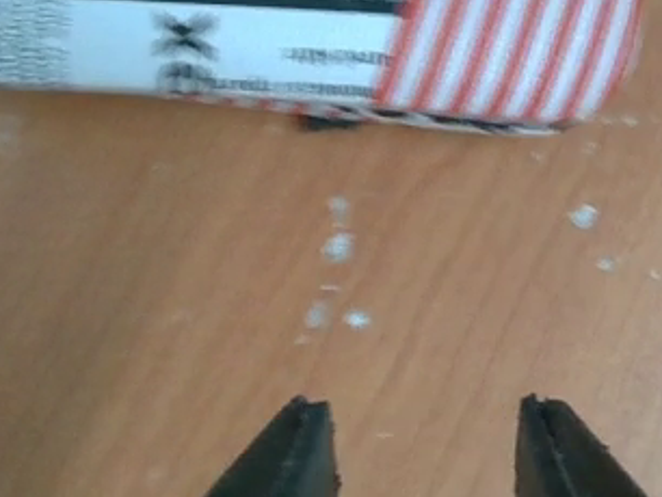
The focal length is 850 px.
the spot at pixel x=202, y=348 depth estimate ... 7.7 inches.
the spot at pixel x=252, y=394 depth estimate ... 7.6 inches.
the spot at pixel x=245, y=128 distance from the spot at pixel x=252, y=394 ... 2.4 inches.
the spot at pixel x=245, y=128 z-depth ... 7.9 inches.
